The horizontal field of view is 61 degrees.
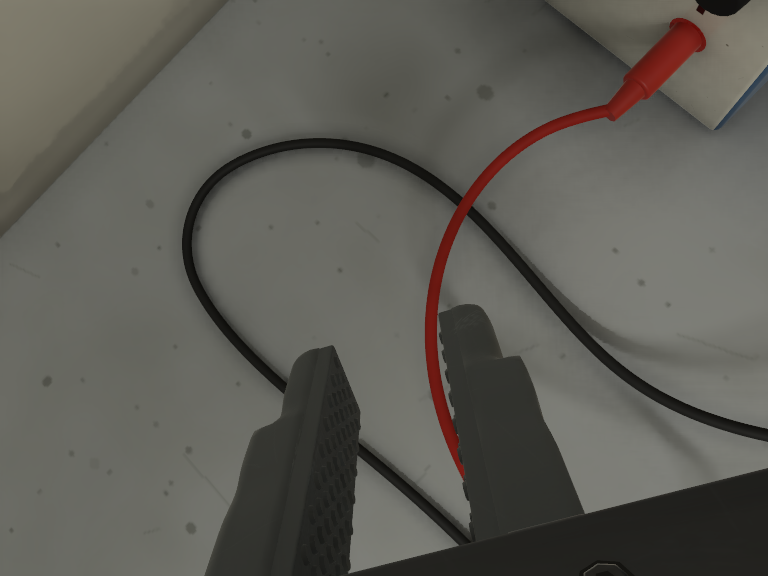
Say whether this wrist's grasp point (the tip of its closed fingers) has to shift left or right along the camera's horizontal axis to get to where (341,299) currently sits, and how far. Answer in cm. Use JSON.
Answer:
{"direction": "left", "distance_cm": 2.0}

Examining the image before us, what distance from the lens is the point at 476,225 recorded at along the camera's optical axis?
25.7cm

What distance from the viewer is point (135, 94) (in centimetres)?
32.2

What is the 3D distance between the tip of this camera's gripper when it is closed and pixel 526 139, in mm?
101

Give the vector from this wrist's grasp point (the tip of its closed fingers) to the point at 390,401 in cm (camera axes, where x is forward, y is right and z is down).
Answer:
(9.8, -0.1, 2.6)

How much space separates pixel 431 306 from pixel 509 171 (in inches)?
3.03

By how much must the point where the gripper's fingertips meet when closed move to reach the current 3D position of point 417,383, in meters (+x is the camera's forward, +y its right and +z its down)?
(0.097, 0.010, 0.019)

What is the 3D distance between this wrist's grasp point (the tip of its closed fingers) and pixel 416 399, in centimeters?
10.0

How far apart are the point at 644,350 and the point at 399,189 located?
4.42 inches

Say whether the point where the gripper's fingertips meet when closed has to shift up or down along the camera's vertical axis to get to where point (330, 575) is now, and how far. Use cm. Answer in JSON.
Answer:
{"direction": "down", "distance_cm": 2.7}

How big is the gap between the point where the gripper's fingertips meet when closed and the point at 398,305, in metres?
0.103

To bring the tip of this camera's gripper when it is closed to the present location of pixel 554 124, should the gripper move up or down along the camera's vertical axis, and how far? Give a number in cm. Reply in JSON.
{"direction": "up", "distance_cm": 7.2}

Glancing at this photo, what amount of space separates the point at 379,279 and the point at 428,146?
0.190 feet

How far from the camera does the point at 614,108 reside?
0.209m

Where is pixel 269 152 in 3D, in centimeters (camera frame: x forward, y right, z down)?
(27.3, -4.8, -5.7)

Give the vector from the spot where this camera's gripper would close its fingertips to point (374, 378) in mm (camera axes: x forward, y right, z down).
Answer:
(100, -7, 17)

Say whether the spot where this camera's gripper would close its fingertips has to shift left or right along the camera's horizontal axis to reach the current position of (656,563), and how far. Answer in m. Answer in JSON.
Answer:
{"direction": "right", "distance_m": 0.020}

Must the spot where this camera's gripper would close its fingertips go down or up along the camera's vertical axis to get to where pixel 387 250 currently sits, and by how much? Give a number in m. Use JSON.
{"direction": "up", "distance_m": 0.033}

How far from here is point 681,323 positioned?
23.8cm

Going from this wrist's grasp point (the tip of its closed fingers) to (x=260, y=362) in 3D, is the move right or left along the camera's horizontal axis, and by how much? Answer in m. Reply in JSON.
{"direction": "left", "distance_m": 0.053}
